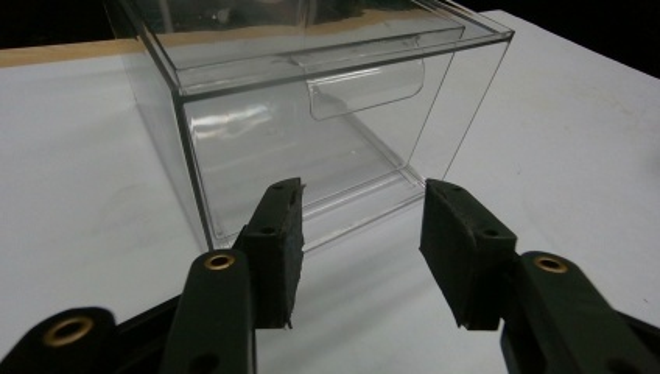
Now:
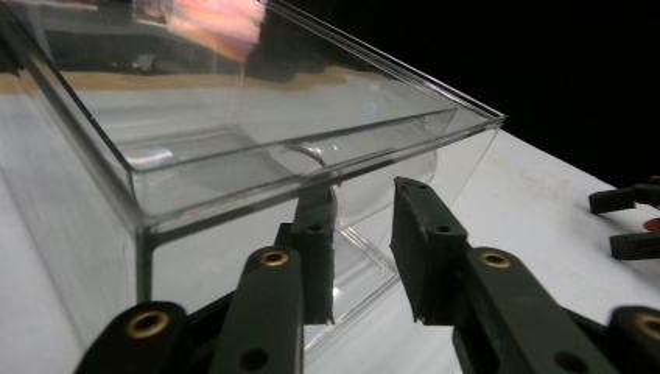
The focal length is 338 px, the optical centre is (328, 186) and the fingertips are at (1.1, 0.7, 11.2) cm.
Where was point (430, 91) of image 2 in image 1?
[445, 17]
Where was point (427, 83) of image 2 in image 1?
[447, 7]
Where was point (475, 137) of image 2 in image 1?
[476, 50]
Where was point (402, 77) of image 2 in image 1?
[429, 6]
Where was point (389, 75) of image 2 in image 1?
[420, 7]
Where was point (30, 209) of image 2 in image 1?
[154, 130]
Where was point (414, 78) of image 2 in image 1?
[440, 5]
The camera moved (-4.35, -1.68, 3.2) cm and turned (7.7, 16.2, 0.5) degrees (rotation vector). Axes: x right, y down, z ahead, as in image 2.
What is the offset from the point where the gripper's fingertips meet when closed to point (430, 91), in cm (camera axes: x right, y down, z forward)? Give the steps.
In image 1: (445, 17)
Lens distortion: small
Corrected for the turn = (445, 17) rotated by (-7.7, -16.2, -0.5) degrees = (340, 77)
Shift in x = 340 - 430 = -90 px
Pixels from centre = 340 - 328 = 12 px
Depth = (focal length * move right - pixels from centre * move ahead) / shift = (338 * (-4.35) - 12 * 3.2) / (-90) = (-1470.3 - 38.4) / (-90) = -1508.7 / (-90) = 16.8 cm
Right of the camera = (x - centre x) * depth / focal length = (430 - 328) * 16.8 / 338 = 5.1 cm
Down from the camera = (y - centre y) * depth / focal length = (91 - 186) * 16.8 / 338 = -4.7 cm
From the fingertips = (right, down, depth) - fingertips = (5.1, -4.7, 16.8) - (1.1, 0.7, 11.2) = (4.0, -5.4, 5.6) cm
Is that point where the fingertips would close? no
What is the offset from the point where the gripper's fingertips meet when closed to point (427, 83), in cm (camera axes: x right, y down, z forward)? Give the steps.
In image 1: (447, 7)
Lens distortion: small
Corrected for the turn = (447, 7) rotated by (-7.7, -16.2, -0.5) degrees = (342, 69)
Shift in x = 342 - 427 = -85 px
Pixels from centre = 342 - 328 = 14 px
Depth = (focal length * move right - pixels from centre * move ahead) / shift = (338 * (-4.35) - 14 * 3.2) / (-85) = (-1470.3 - 44.8) / (-85) = -1515.1 / (-85) = 17.8 cm
Right of the camera = (x - centre x) * depth / focal length = (427 - 328) * 17.8 / 338 = 5.2 cm
Down from the camera = (y - centre y) * depth / focal length = (83 - 186) * 17.8 / 338 = -5.4 cm
From the fingertips = (right, down, depth) - fingertips = (5.2, -5.4, 17.8) - (1.1, 0.7, 11.2) = (4.1, -6.1, 6.6) cm
Is that point where the fingertips would close? no
